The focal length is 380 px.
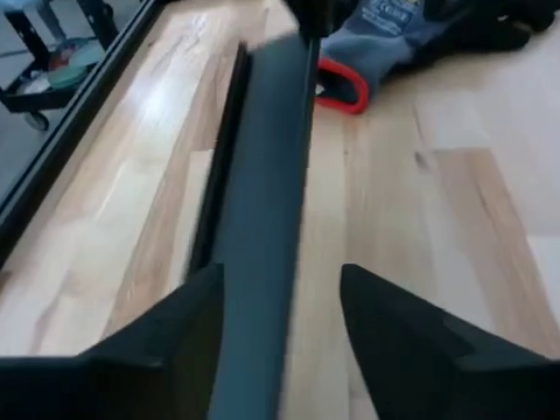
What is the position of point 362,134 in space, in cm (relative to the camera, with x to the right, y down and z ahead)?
(6.0, -5.6, 28.6)

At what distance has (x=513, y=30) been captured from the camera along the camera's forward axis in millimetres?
317

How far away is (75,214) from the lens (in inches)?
11.12

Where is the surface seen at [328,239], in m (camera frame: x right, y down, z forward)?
(0.028, 0.018, 0.230)

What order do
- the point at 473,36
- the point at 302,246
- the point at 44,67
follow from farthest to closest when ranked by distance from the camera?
the point at 44,67 > the point at 473,36 > the point at 302,246

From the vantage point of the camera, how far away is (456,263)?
8.20 inches

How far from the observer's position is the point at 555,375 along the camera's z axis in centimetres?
4.2

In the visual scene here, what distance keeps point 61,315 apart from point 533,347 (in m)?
0.254

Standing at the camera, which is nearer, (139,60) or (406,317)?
(406,317)

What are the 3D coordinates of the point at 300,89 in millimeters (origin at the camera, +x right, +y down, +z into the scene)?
(10, -61, 193)

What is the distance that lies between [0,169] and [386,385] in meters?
2.300

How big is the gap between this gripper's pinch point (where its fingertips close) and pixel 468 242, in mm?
146

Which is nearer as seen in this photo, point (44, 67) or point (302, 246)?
point (302, 246)

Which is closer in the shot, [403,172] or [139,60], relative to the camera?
[403,172]

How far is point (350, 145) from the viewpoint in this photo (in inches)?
11.06

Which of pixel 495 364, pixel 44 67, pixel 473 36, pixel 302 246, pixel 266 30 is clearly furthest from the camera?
pixel 44 67

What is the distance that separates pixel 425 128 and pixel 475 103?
0.045m

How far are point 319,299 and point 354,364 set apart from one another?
3.8 centimetres

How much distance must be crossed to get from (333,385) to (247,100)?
155 mm

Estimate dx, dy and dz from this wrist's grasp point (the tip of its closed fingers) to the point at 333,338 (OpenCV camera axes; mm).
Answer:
(25, 45, 82)

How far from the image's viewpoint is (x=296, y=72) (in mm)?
200

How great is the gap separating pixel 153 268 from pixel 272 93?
0.130 meters

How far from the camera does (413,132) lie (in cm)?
27.9

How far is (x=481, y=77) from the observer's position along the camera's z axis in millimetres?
307

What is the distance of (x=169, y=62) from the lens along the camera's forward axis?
0.422 meters

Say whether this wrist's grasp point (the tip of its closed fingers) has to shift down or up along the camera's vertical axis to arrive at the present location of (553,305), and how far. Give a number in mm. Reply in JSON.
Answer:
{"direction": "down", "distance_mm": 25}

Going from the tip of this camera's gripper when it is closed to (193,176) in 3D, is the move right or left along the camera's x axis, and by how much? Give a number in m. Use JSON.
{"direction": "left", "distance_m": 0.069}
